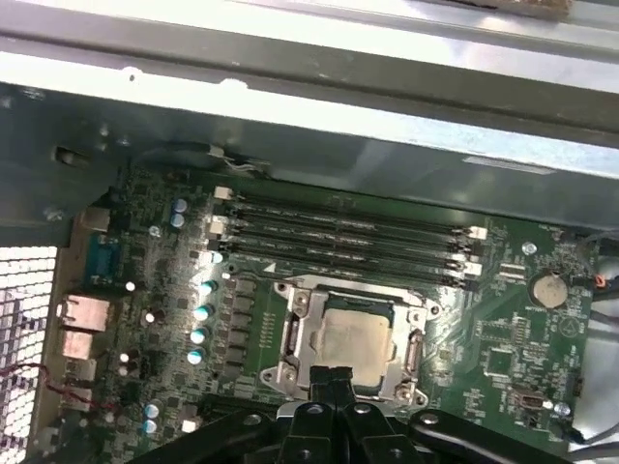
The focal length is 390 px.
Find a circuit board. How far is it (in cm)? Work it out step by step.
Location: (242, 280)
Edge pixels: (107, 315), (588, 315)
Apparent span = 588 - 107 = 481 px
Actual span ~ 28.6 cm
Depth = focal length * actual span / apparent span = 390 * 28.6 / 481 = 23.2 cm
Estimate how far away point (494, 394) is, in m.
0.233
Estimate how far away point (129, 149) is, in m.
0.186
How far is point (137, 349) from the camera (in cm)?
23.3
